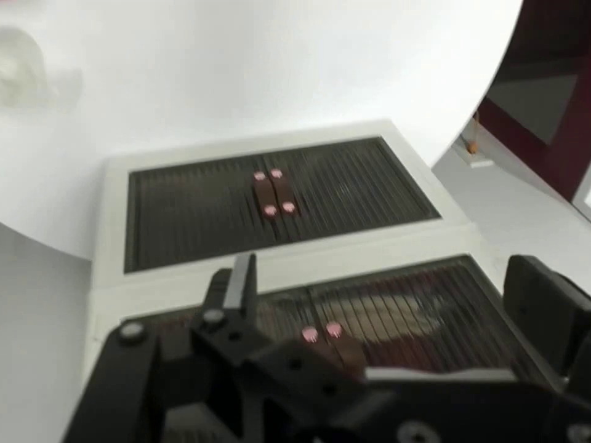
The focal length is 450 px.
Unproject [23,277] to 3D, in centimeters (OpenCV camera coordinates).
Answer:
(-53.2, 11.0, 88.3)

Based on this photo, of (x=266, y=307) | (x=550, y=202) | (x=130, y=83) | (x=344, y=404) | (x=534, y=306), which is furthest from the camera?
(x=550, y=202)

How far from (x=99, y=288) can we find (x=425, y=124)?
556 mm

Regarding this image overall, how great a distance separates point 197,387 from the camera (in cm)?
11.4

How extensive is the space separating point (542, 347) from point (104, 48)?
59.2 cm

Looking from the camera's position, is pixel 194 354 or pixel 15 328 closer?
pixel 194 354

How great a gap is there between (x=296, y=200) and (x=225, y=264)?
14.5 centimetres

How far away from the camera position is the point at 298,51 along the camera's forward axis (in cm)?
62.7

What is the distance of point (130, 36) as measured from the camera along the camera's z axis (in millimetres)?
566

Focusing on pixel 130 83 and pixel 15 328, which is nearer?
pixel 130 83

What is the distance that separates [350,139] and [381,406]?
656mm

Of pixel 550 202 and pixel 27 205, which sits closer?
pixel 27 205

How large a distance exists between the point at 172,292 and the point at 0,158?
14.22 inches

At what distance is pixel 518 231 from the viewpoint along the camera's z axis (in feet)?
3.245

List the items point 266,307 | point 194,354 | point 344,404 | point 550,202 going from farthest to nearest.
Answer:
point 550,202
point 266,307
point 194,354
point 344,404

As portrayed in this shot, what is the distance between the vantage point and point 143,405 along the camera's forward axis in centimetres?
8.6

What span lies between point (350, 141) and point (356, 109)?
1.99 inches

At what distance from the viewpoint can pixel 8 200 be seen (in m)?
0.679

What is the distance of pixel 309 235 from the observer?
1.808 ft

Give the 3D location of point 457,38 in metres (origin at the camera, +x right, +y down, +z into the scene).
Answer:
(0.240, -0.272, 0.671)

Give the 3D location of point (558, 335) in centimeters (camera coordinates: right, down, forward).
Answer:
(7.6, 3.3, 13.1)

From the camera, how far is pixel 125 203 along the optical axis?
593mm

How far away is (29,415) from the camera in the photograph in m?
0.686
